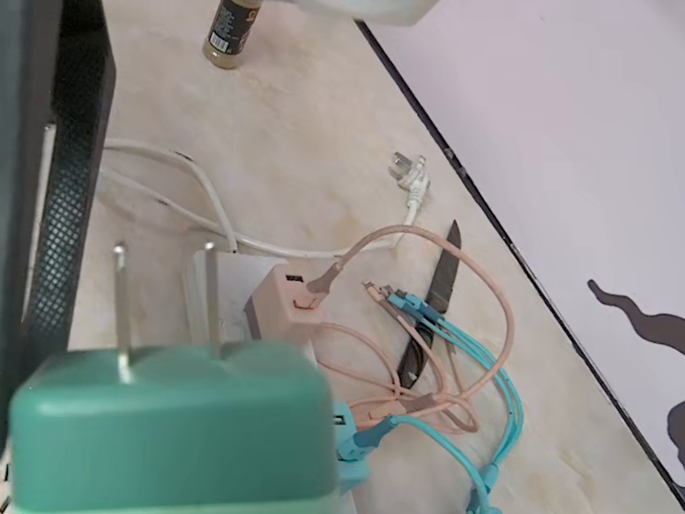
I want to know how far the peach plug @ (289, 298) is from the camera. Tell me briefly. Maybe 362mm.
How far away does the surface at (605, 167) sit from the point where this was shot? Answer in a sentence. It's 642mm away.
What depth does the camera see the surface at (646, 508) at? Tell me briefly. About 552mm from the camera.
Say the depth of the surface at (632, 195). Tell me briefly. Depth: 629mm.
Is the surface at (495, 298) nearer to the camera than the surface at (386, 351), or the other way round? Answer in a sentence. That would be the surface at (386, 351).
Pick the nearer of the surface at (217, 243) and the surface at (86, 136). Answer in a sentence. The surface at (86, 136) is the nearer one.
